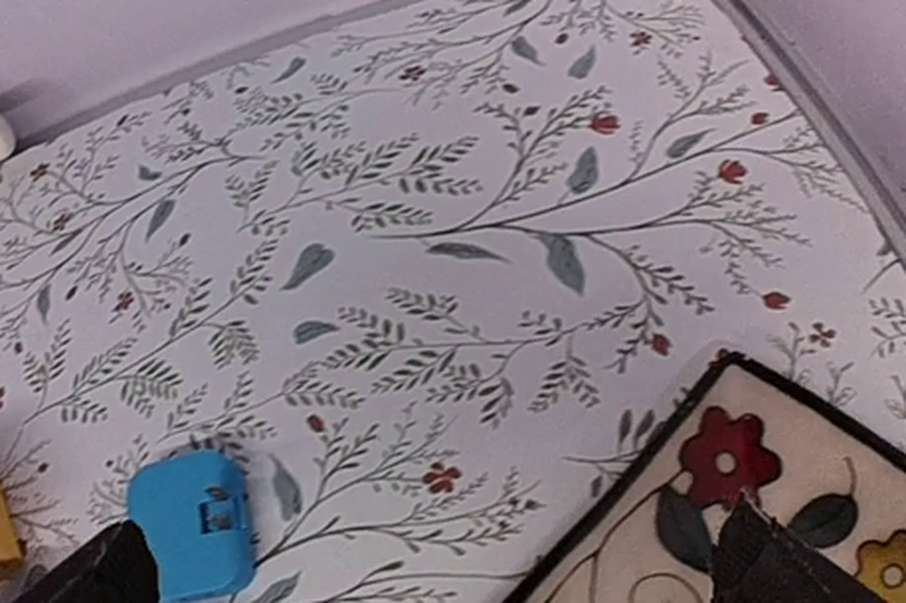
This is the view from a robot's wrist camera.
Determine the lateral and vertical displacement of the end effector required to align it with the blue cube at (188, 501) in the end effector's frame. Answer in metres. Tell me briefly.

Go 0.103 metres left and 0.134 metres down.

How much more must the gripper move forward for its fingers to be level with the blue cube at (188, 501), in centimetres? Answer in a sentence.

For the fingertips to be even with the blue cube at (188, 501), the arm must advance 12.4 centimetres.

